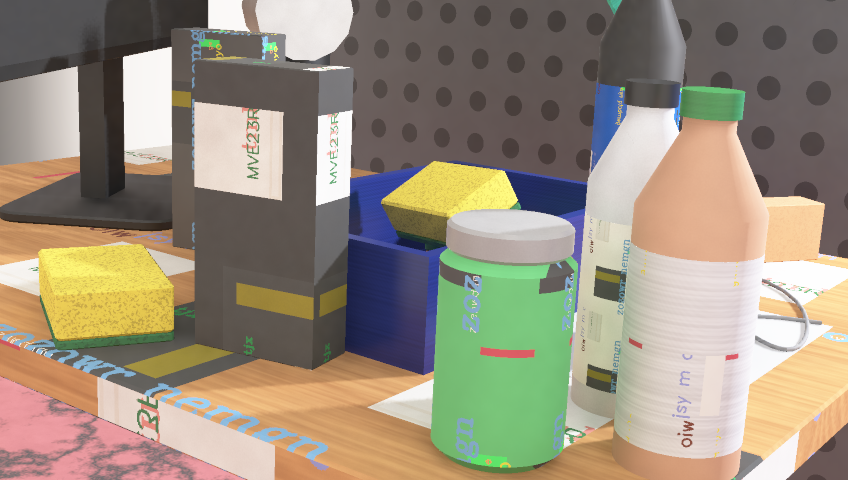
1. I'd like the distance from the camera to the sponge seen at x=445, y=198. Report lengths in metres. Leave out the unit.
0.839
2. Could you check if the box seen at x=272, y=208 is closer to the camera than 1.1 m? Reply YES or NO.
YES.
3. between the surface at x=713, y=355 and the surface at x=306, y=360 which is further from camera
surface at x=306, y=360
